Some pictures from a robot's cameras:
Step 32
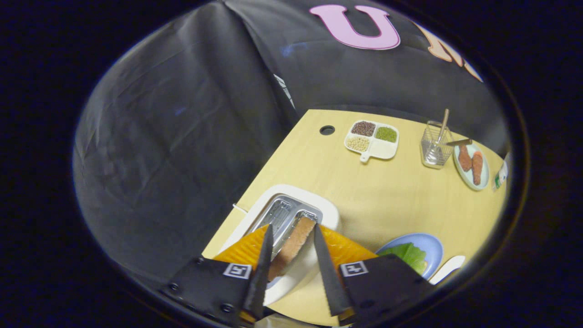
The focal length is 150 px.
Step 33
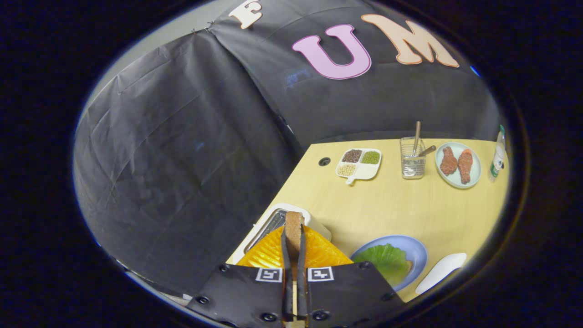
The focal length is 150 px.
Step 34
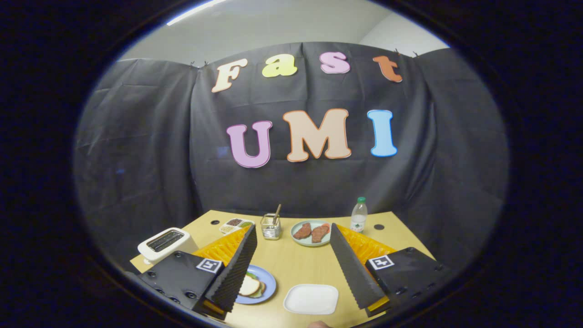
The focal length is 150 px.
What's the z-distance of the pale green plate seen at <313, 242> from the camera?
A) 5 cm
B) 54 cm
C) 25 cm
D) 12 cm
B) 54 cm
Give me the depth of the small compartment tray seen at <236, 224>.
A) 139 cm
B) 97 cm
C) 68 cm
C) 68 cm
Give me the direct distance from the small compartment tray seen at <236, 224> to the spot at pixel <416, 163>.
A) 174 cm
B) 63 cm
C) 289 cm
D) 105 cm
D) 105 cm
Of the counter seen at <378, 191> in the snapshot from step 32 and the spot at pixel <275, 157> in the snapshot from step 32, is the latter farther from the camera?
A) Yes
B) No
A) Yes
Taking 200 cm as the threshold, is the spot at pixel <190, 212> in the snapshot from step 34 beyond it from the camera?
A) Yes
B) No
B) No
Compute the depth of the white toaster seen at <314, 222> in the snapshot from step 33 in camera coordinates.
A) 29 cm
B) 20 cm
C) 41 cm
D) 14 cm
A) 29 cm
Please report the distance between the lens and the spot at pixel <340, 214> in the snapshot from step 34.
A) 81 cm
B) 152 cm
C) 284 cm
A) 81 cm
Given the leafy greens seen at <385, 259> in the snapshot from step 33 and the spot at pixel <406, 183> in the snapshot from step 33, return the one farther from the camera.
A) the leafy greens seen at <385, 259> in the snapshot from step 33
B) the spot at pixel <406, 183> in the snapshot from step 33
B) the spot at pixel <406, 183> in the snapshot from step 33
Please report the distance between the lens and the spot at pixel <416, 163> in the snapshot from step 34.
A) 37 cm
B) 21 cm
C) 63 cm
C) 63 cm
